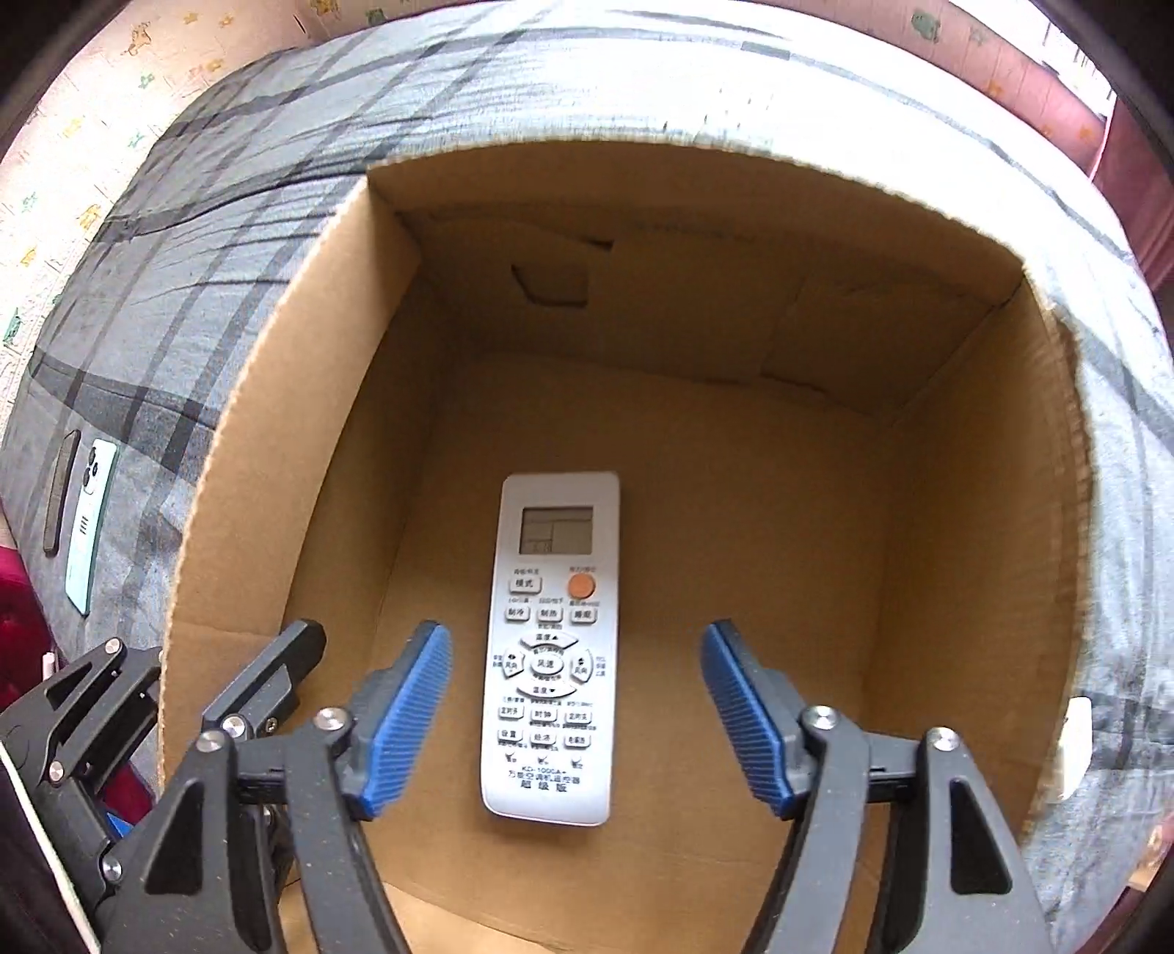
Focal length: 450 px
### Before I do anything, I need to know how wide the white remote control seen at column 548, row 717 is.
46 mm

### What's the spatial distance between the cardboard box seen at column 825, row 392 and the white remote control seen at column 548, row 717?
170 mm

